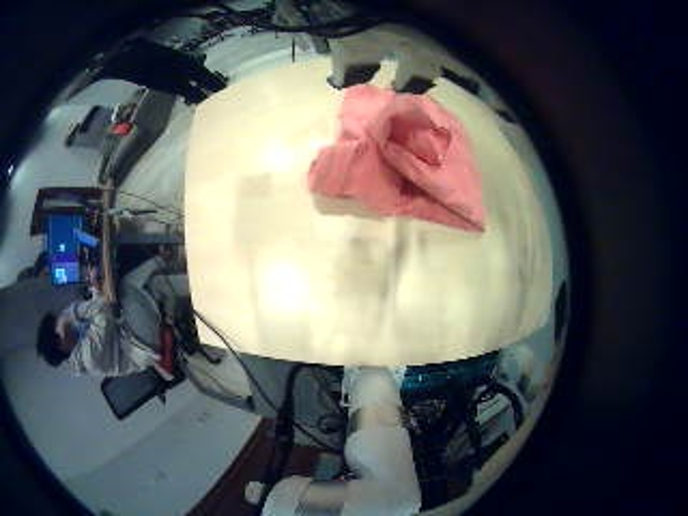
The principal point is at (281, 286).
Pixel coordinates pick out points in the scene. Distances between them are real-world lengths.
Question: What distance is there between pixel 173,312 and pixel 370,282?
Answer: ~1830 millimetres

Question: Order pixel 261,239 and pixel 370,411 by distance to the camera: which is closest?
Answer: pixel 370,411

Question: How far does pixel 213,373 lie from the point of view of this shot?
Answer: ~1574 millimetres

